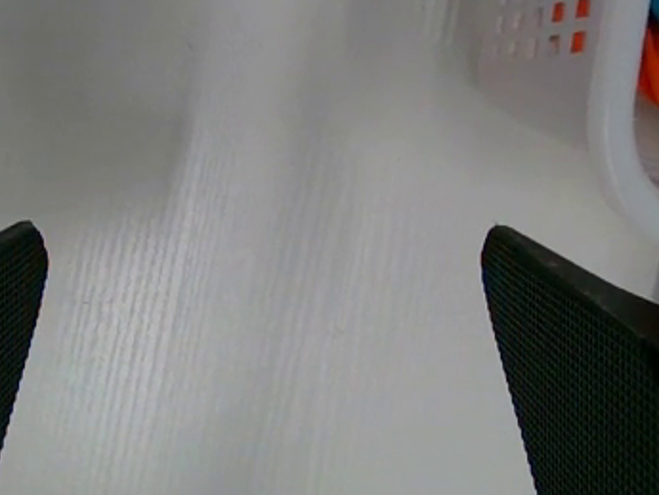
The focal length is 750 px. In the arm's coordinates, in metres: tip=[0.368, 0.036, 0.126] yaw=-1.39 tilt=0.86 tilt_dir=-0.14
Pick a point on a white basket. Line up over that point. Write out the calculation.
White basket: at (564, 25)
Going straight down, the gripper lands at: (151, 182)
Error right in the picture ~ 0.112 m
Error up in the picture ~ 0.051 m
Picture right, in the arm's axes = (cos(yaw), sin(yaw)) = (cos(-1.39), sin(-1.39)) = (0.180, -0.984)
Picture up, in the arm's axes = (-sin(yaw), cos(yaw)) = (0.984, 0.180)
Move = error right * picture right + error up * picture up = 0.112 * (0.180, -0.984) + 0.051 * (0.984, 0.180) = (0.070, -0.101) m
New position = tip + move = (0.368, 0.036) + (0.070, -0.101) = (0.438, -0.065) m
Distance to move = sqrt(0.070**2 + (-0.101)**2) = 0.123 m
Lined up before moving (within 0.02 m)? 0.123 >= 0.02, so no
